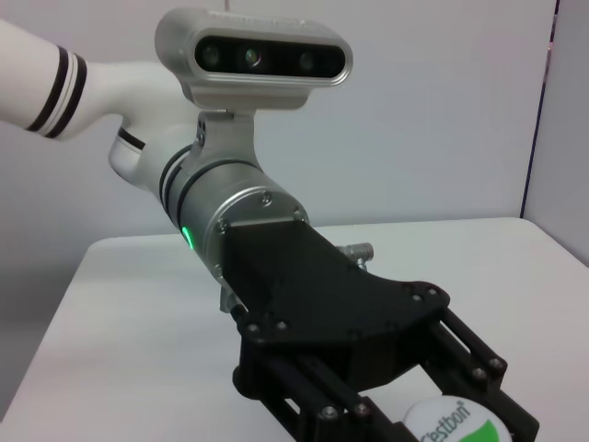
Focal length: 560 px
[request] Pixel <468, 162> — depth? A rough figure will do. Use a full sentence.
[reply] Looking through the camera, pixel <468, 162> is about 77 centimetres away.
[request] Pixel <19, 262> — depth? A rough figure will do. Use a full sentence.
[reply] Looking through the camera, pixel <19, 262> is about 74 centimetres away.
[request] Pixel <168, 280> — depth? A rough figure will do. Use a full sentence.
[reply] Looking through the camera, pixel <168, 280> is about 62 centimetres away.
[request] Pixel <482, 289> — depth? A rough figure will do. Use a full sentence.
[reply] Looking through the camera, pixel <482, 289> is about 61 centimetres away.
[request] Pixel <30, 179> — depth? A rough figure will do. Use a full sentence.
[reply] Looking through the camera, pixel <30, 179> is about 69 centimetres away.
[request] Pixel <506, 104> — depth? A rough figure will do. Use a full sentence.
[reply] Looking through the camera, pixel <506, 104> is about 74 centimetres away.
